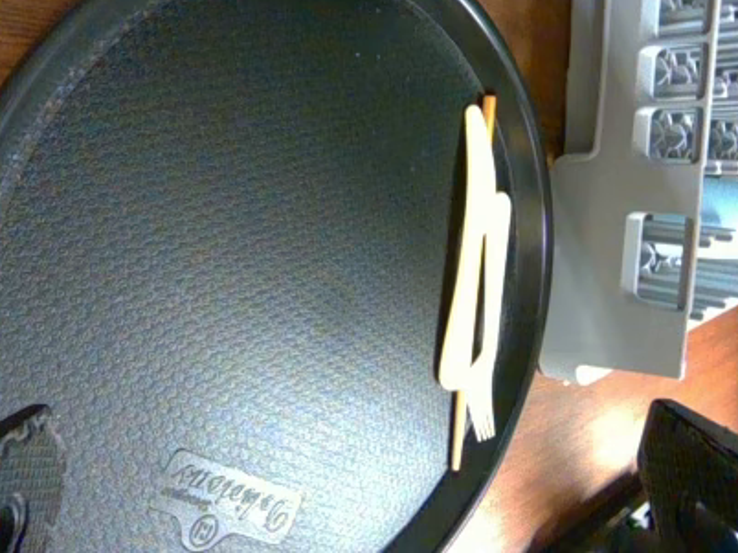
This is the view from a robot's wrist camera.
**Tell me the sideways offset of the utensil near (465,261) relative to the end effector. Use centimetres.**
Right: 6.8 cm

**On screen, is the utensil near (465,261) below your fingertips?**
No

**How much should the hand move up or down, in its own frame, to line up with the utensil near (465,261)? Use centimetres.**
Down: 11.3 cm

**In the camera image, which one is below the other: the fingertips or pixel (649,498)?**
Pixel (649,498)

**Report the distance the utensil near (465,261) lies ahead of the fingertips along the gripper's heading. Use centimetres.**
~25.5 cm

